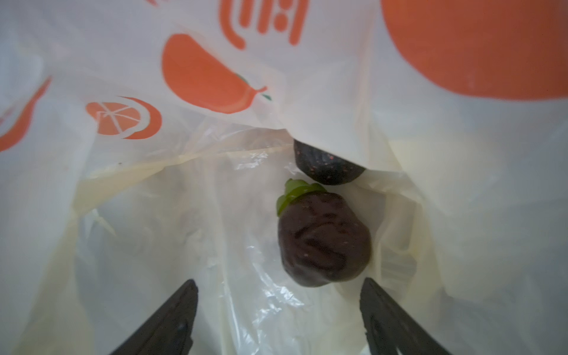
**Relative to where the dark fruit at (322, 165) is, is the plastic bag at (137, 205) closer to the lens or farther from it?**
farther

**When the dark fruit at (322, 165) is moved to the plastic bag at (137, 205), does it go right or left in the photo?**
left

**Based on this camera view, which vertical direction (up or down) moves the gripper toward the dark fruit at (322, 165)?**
up

